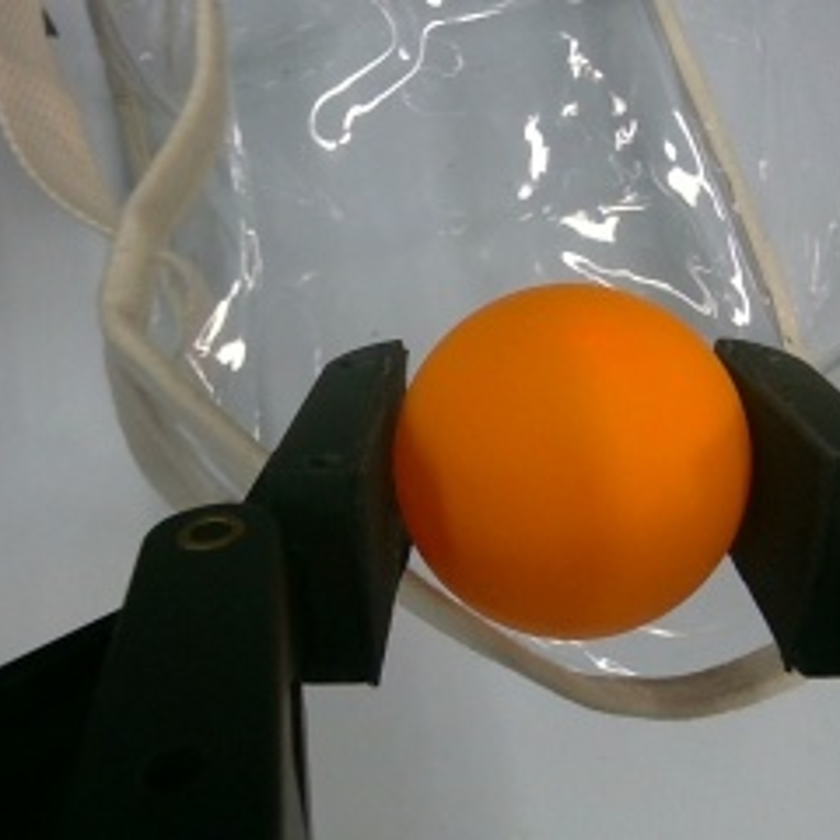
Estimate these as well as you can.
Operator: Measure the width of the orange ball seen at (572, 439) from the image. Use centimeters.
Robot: I'd estimate 4.3 cm.
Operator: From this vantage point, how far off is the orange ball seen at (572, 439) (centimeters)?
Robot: I'd estimate 8.4 cm.
